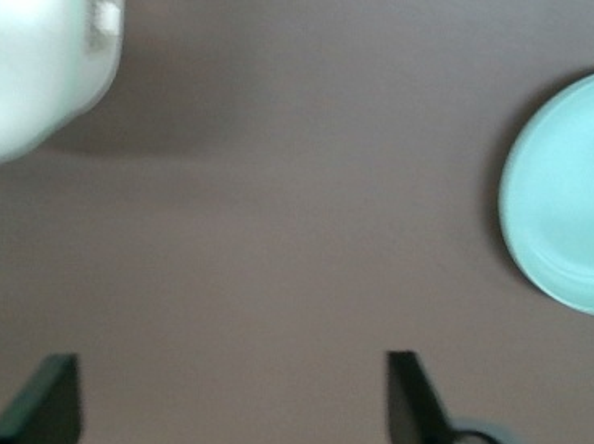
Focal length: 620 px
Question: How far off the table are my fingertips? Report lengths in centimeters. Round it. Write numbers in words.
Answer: Thirty-three centimetres

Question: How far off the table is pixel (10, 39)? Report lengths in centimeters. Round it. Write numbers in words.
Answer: Eighteen centimetres

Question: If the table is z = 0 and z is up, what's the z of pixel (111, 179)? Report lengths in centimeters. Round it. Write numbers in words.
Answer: Zero centimetres

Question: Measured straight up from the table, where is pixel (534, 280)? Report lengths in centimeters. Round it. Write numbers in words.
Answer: Two centimetres

